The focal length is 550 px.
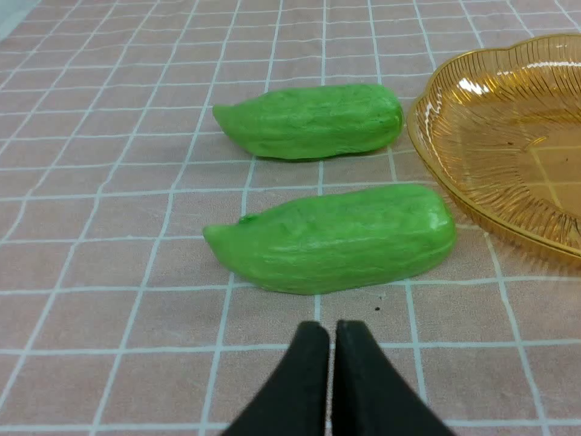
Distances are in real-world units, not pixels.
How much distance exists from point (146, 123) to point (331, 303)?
23.1cm

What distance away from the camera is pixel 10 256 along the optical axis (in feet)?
1.071

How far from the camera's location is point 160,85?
0.472m

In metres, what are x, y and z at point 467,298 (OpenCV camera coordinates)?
(0.090, 0.041, 0.272)

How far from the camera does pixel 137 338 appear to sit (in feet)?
0.899

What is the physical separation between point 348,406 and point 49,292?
0.836ft

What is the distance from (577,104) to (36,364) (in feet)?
1.239

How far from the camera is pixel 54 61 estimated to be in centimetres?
52.0

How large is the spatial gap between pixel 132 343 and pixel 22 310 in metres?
0.067

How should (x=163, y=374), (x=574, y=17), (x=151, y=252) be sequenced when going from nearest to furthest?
(x=163, y=374)
(x=151, y=252)
(x=574, y=17)

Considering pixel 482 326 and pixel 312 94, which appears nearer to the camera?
pixel 482 326

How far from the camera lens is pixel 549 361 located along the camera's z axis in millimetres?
242

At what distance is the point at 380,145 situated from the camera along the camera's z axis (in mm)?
365

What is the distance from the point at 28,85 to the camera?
0.487m

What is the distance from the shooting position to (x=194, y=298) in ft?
0.952

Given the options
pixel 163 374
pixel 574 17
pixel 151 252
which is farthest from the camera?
pixel 574 17

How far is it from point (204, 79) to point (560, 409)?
370mm

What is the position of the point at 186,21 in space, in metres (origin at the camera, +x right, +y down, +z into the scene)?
(-0.107, -0.202, 0.572)

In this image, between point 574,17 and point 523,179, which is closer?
point 523,179

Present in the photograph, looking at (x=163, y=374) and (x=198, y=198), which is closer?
(x=163, y=374)

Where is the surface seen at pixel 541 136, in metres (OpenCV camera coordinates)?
(0.172, -0.056, 0.367)

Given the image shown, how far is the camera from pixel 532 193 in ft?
1.066

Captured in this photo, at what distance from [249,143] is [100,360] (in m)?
0.167
